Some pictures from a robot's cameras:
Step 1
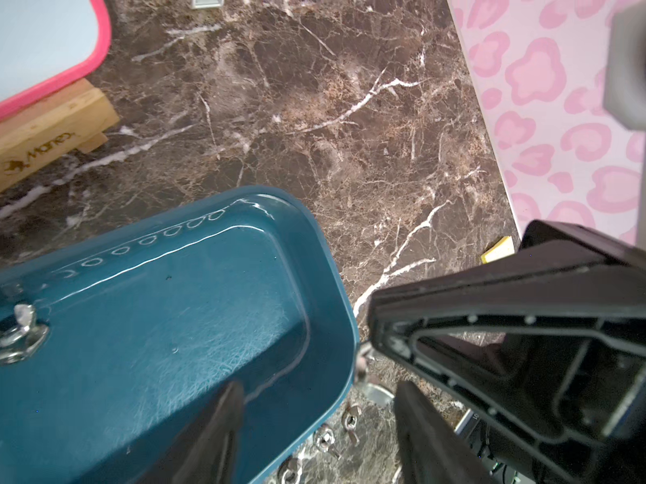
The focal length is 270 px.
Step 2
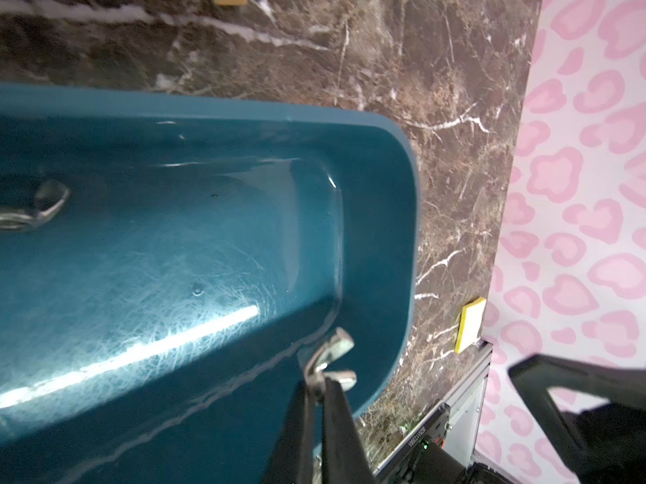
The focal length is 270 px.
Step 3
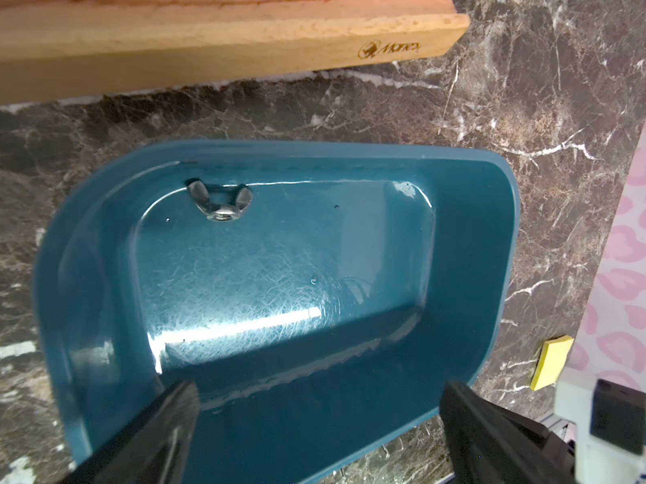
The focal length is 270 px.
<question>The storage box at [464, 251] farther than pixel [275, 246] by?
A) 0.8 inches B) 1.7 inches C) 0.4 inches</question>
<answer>B</answer>
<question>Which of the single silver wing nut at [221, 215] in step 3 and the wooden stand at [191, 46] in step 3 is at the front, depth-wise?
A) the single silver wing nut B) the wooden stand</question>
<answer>B</answer>
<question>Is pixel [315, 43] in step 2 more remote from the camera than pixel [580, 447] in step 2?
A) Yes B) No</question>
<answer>A</answer>
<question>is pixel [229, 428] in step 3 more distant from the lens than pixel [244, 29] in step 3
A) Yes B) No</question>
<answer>A</answer>
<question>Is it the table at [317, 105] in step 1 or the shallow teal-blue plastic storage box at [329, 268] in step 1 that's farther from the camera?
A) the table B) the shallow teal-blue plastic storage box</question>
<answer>A</answer>
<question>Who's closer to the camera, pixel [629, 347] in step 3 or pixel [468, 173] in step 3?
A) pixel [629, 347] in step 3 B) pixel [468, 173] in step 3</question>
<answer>B</answer>
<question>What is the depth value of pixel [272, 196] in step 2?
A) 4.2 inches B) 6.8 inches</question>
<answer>B</answer>
